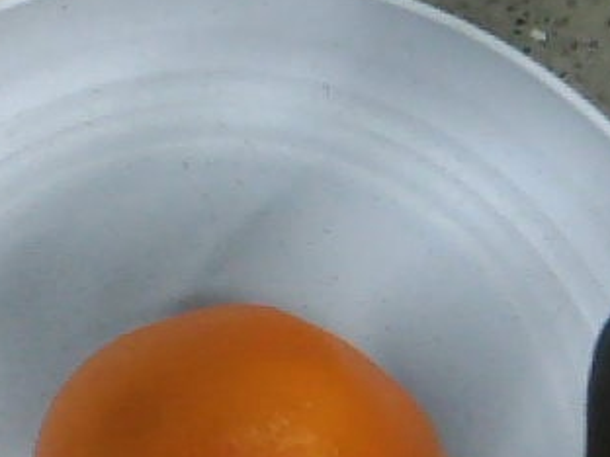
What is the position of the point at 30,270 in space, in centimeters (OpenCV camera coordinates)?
(-6.2, 0.9, 21.5)

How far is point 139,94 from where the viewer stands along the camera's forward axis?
0.699ft

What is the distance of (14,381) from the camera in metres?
0.209

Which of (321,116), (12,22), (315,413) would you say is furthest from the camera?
(321,116)

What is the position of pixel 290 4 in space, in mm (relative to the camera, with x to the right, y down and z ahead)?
(-3, -48, 205)

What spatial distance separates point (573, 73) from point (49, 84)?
0.412 ft

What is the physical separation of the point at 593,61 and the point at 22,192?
14.1 cm

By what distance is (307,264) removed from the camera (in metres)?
0.219

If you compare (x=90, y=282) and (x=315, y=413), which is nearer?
(x=315, y=413)

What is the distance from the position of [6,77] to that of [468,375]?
0.120 m

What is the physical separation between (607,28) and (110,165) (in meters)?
0.127

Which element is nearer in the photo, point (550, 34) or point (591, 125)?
point (591, 125)

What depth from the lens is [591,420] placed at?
10.9 centimetres

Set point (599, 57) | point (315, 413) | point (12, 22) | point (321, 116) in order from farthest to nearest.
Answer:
point (599, 57) > point (321, 116) > point (12, 22) > point (315, 413)

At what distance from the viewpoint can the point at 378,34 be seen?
0.678ft

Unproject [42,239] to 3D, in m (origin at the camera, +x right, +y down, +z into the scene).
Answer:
(-0.059, 0.002, 0.216)

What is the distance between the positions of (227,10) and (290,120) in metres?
0.029

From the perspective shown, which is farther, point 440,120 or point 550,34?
point 550,34

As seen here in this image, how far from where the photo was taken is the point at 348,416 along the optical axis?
0.498 feet

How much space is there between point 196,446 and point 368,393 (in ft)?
0.099

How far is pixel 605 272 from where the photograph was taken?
8.26 inches

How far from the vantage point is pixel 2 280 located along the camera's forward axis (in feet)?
0.702

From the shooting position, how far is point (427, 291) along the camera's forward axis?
218mm
